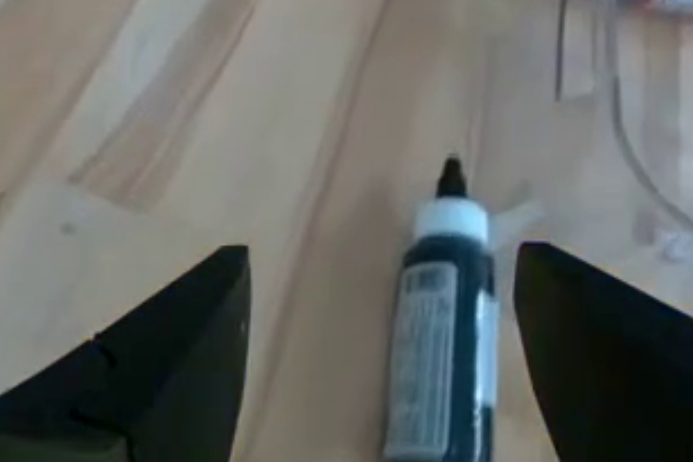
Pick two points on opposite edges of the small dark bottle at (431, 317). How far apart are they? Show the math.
Physical span ≈ 3.5 cm
Edge pixels: (393, 315), (497, 322)
Span in pixels = √((497 - 393)² + (322 - 315)²) = 104 px
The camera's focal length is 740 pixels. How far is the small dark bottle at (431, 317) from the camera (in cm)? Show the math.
Depth = focal length · physical span / span in pixels = 740 · 3.5 / 104 = 24.9 cm
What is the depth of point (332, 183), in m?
0.29
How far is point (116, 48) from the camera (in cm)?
28.7
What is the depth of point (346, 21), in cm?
33.3
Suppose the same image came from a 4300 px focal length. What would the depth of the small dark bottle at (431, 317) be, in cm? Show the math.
Depth = focal length · physical span / span in pixels = 4300 · 3.5 / 104 = 144.7 cm
